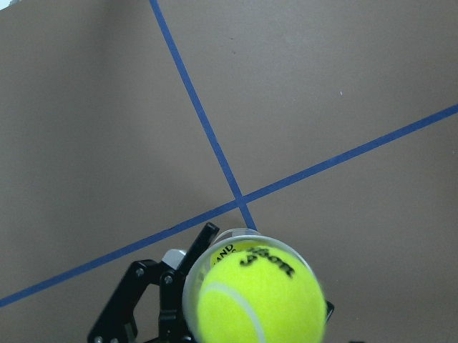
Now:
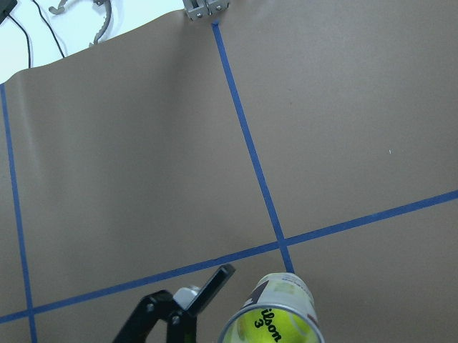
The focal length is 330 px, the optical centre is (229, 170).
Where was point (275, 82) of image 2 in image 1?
[216, 32]
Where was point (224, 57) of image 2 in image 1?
[157, 9]
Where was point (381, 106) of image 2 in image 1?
[327, 47]
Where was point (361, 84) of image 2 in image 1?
[304, 27]
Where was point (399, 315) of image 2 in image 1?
[369, 258]
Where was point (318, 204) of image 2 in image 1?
[274, 155]
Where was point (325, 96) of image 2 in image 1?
[270, 42]
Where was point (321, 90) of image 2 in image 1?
[265, 36]
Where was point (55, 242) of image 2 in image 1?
out of view
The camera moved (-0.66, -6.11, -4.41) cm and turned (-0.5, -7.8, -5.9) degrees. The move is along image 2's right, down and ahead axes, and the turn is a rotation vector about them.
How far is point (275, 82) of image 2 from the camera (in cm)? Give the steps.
In image 1: (216, 32)
Lens distortion: small
With the camera's turn undone = (216, 32) rotated by (0.5, 7.8, 5.9) degrees = (276, 29)
Disparity in y = 29 - 82 = -53 px
Pixels from centre = 29 - 170 = -141 px
Depth = (focal length × move down - pixels from centre × move ahead) / disparity = (330 × (-6.11) - (-141) × (-4.41)) / (-53) = (-2016.3 - 621.81) / (-53) = -2638.11 / (-53) = 49.8 cm
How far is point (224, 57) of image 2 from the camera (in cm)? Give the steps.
In image 1: (157, 9)
Lens distortion: small
With the camera's turn undone = (157, 9) rotated by (0.5, 7.8, 5.9) degrees = (219, 4)
Disparity in y = 4 - 57 = -53 px
Pixels from centre = 4 - 170 = -166 px
Depth = (focal length × move down - pixels from centre × move ahead) / disparity = (330 × (-6.11) - (-166) × (-4.41)) / (-53) = (-2016.3 - 732.06) / (-53) = -2748.36 / (-53) = 51.9 cm
